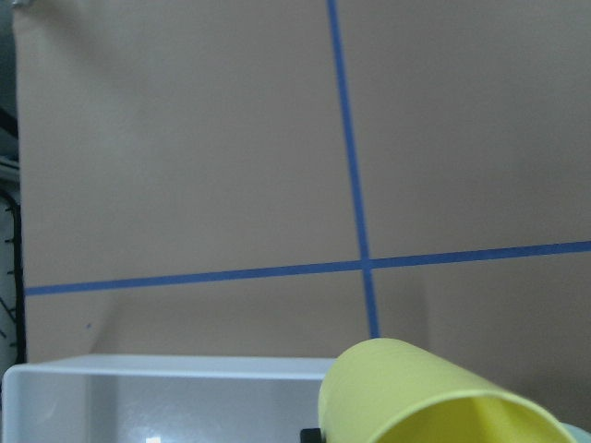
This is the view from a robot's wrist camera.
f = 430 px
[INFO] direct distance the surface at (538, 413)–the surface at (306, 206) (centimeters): 31.1
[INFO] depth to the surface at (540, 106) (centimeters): 42.5
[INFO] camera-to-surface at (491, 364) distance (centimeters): 41.0
